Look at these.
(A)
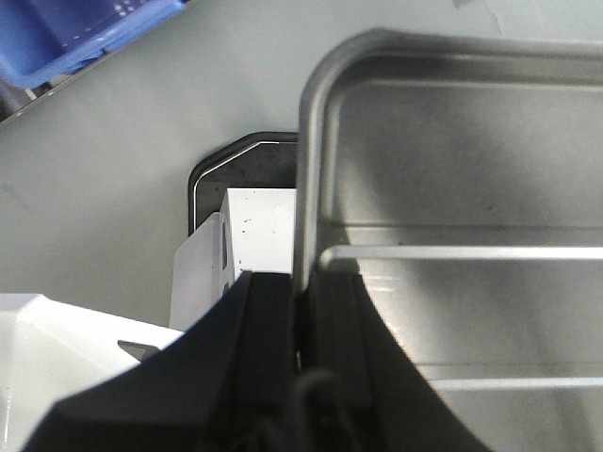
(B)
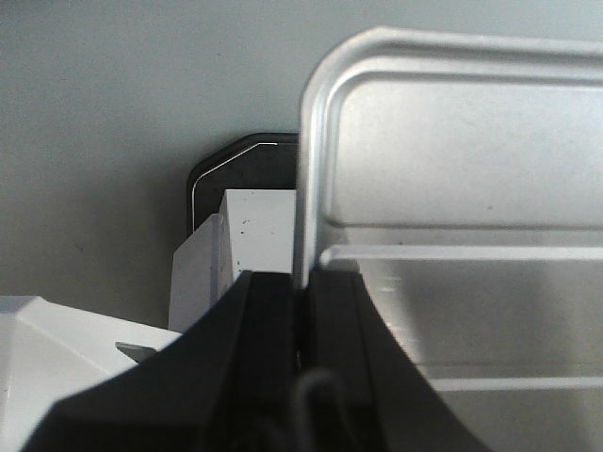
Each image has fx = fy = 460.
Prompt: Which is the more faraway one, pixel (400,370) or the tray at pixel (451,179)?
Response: Of pixel (400,370) and the tray at pixel (451,179), the one with the larger depth is the tray at pixel (451,179).

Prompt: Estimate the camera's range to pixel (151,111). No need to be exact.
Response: From where the picture was taken, pixel (151,111) is about 34in away.

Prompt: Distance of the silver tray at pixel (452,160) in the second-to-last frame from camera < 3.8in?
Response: no

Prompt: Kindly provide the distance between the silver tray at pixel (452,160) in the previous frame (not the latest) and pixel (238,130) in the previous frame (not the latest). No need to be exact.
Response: The Euclidean distance from the silver tray at pixel (452,160) in the previous frame (not the latest) to pixel (238,130) in the previous frame (not the latest) measures 33in.

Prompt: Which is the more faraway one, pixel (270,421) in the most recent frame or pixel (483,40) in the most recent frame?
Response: Looking at pixel (270,421) in the most recent frame and pixel (483,40) in the most recent frame, the one further back is pixel (483,40) in the most recent frame.

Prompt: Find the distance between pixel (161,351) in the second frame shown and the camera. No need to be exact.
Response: The depth of pixel (161,351) in the second frame shown is 3in.

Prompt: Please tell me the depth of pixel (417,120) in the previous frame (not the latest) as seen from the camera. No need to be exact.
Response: From where the picture was taken, pixel (417,120) in the previous frame (not the latest) is about 6in away.

